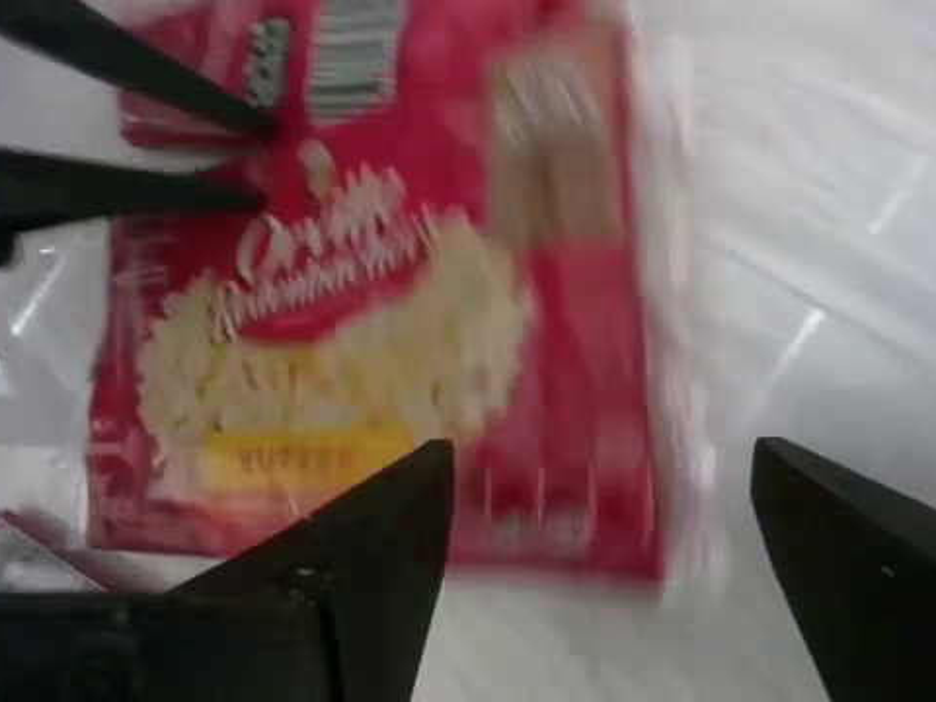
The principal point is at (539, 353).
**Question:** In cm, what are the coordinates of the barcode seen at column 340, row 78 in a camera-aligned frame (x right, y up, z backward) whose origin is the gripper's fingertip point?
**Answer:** (-5.9, 8.5, -4.1)

